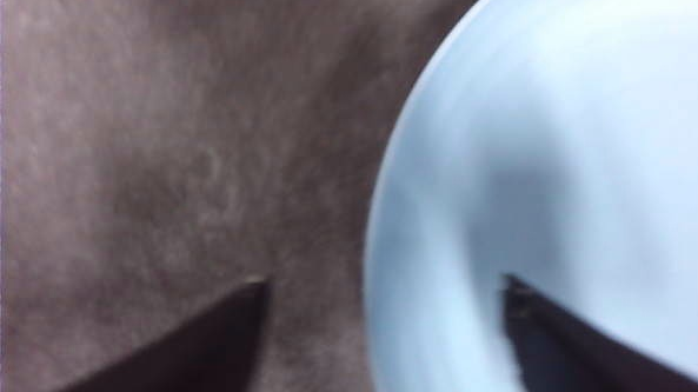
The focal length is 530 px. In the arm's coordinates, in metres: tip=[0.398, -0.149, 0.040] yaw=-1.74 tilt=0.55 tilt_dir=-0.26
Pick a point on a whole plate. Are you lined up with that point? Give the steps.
Whole plate: pixel (569, 152)
Spot straight below the gripper: (384, 293)
Offset right in the image ≈ 0.057 m
Offset up in the image ≈ 0.041 m
Image right, in the arm's axes = (cos(yaw), sin(yaw)) = (cos(-1.74), sin(-1.74)) = (-0.168, -0.986)
Image up, in the arm's axes = (-sin(yaw), cos(yaw)) = (0.986, -0.168)
Move = offset right × image right + offset up × image up = 0.057 × (-0.168, -0.986) + 0.041 × (0.986, -0.168) = (0.031, -0.063) m
Goal = tip + move = (0.398, -0.149) + (0.031, -0.063) = (0.429, -0.212) m
Distance to move = √(0.031² + (-0.063)²) = 0.070 m
Lined up (within 0.02 m)? 0.070 ≥ 0.02, so no
